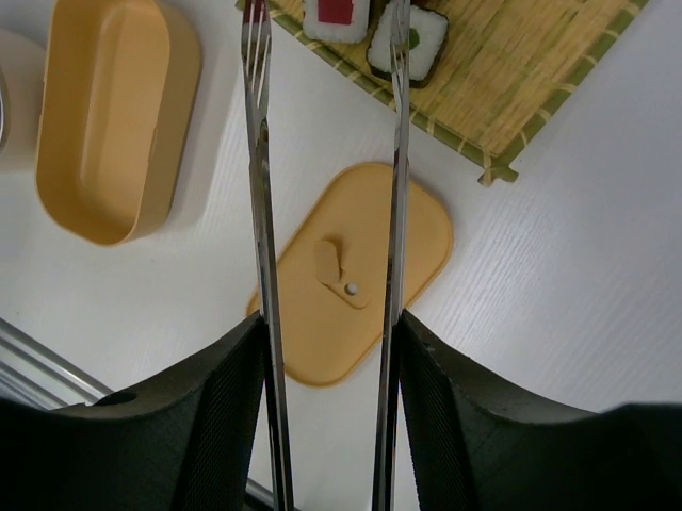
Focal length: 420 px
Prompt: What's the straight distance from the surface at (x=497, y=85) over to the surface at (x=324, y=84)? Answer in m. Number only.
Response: 0.116

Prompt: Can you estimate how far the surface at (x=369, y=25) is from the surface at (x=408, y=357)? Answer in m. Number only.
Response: 0.235

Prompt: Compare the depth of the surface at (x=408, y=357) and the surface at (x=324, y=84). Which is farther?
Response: surface at (x=324, y=84)

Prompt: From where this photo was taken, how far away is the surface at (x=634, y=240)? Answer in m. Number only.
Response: 0.266

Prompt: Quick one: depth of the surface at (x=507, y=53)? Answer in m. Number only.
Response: 0.255

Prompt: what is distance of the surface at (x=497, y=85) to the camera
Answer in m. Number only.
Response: 0.259

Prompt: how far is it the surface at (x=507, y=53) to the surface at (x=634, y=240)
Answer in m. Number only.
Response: 0.144

